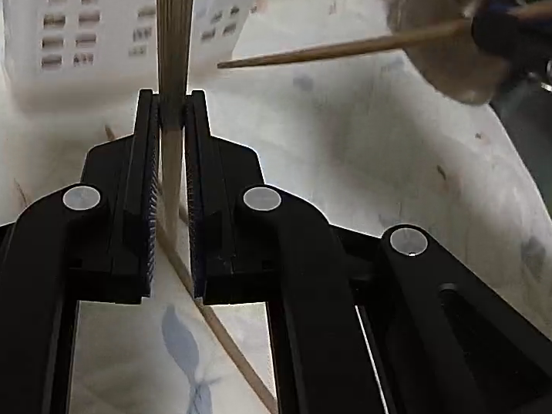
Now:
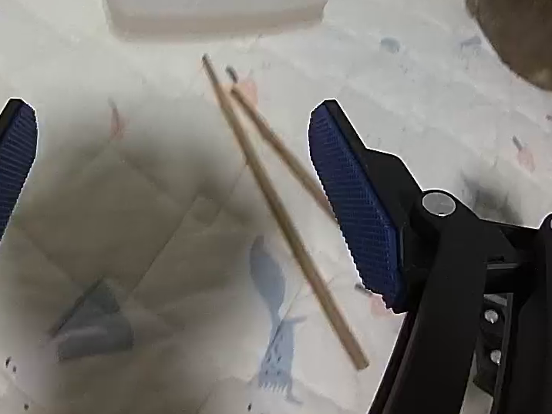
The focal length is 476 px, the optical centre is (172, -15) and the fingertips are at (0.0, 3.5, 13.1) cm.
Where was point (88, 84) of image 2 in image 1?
out of view
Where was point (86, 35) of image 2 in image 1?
out of view
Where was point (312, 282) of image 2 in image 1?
[224, 344]
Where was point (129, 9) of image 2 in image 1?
[28, 86]
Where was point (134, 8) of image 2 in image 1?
[32, 85]
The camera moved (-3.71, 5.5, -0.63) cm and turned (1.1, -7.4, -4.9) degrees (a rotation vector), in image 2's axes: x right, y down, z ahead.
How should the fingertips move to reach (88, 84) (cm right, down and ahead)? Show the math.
In image 1: out of view, so can't triangulate
Depth ~ 30.7 cm
Right of the camera ~ -5.6 cm
Down from the camera ~ 6.6 cm
Offset = (right, down, depth) - fingertips = (-5.6, 6.6, 30.7) - (0.0, 3.5, 13.1) = (-5.6, 3.1, 17.6) cm
Would closing now pinch that exact spot? no
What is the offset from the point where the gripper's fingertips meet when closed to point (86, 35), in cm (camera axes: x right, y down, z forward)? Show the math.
In image 1: out of view, so can't triangulate
Depth ~ 34.2 cm
Right of the camera = (x - centre x) * depth / focal length = (86 - 172) * 34.2 / 476 = -6.2 cm
Down from the camera = (y - centre y) * depth / focal length = (35 - (-15)) * 34.2 / 476 = 3.6 cm
Offset = (right, down, depth) - fingertips = (-6.2, 3.6, 34.2) - (0.0, 3.5, 13.1) = (-6.2, 0.1, 21.1) cm
Would closing now pinch that exact spot? no
